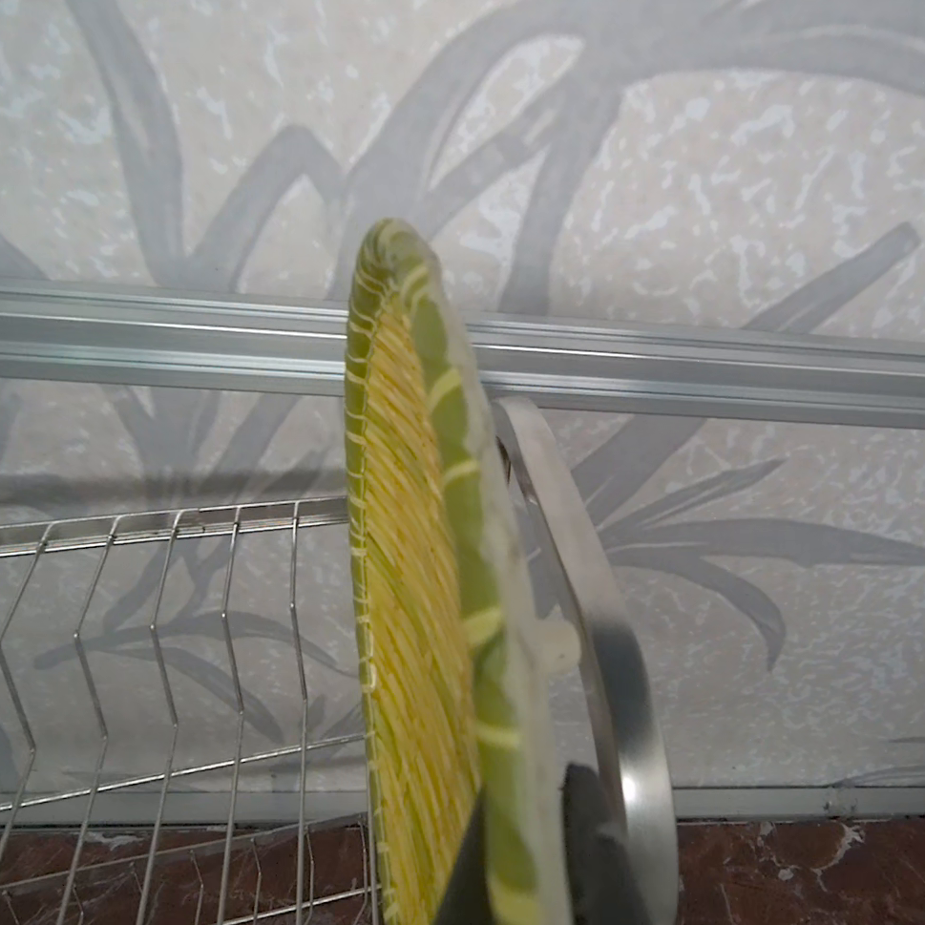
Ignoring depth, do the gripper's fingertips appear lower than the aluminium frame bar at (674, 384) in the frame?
yes
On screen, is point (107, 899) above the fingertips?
no
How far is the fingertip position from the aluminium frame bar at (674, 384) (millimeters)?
228
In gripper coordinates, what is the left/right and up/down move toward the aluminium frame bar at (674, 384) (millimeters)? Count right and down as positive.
(69, 31)
